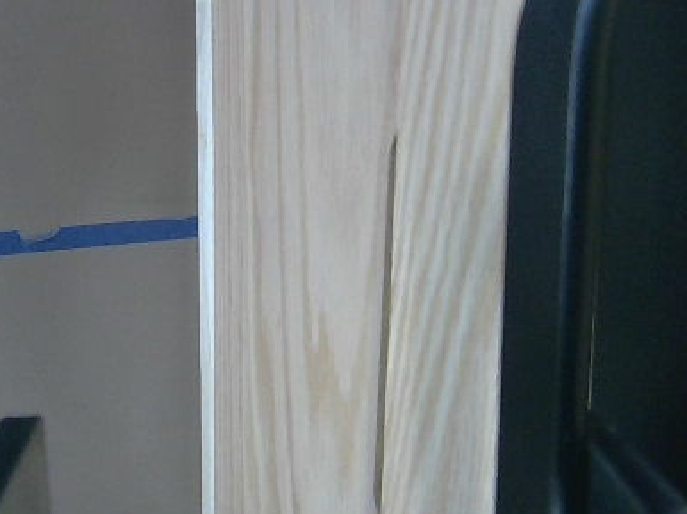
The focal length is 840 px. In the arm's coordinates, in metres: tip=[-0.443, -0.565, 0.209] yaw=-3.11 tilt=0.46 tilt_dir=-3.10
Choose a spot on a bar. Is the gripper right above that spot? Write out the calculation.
Bar: pixel (541, 257)
Going straight down, the gripper lands at: (53, 246)
Error right in the image ≈ 0.020 m
Error up in the image ≈ 0.040 m
Image right, in the arm's axes = (cos(yaw), sin(yaw)) = (cos(-3.11), sin(-3.11)) = (-1.000, -0.032)
Image up, in the arm's axes = (-sin(yaw), cos(yaw)) = (0.032, -1.000)
Move = error right · image right + error up · image up = 0.020 · (-1.000, -0.032) + 0.040 · (0.032, -1.000) = (-0.019, -0.041) m
Goal = tip + move = (-0.443, -0.565) + (-0.019, -0.041) = (-0.462, -0.606) m
Length of the move = √((-0.019)² + (-0.041)²) = 0.045 m
Lined up (within 0.02 m)? 0.045 ≥ 0.02, so no
